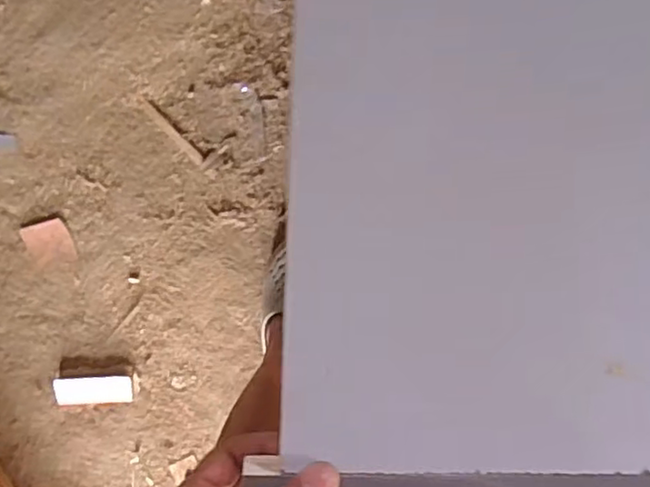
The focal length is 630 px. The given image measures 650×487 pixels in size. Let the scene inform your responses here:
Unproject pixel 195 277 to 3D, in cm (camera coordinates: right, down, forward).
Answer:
(-25.3, 6.6, 122.0)

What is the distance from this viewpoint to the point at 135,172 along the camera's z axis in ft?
3.925

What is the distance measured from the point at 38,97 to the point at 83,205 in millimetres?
213

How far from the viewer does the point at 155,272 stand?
121.3cm

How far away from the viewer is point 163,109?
3.865 feet

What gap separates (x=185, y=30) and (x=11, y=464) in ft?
2.959

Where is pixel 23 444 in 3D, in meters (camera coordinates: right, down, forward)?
(-0.594, 0.395, 1.230)

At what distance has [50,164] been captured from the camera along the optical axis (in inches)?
46.69

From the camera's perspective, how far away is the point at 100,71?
116.5 centimetres

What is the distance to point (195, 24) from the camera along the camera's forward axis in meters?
1.162

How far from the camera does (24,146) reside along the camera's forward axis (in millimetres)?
1172

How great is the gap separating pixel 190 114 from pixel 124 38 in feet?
0.598

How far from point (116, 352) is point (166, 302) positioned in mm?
144

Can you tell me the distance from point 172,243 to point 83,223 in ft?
0.580

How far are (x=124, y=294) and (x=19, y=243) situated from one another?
0.219 metres

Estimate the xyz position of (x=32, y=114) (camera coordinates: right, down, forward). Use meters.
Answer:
(-0.546, -0.241, 1.166)

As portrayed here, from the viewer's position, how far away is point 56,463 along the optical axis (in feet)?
4.078

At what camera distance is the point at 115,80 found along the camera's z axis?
3.836ft
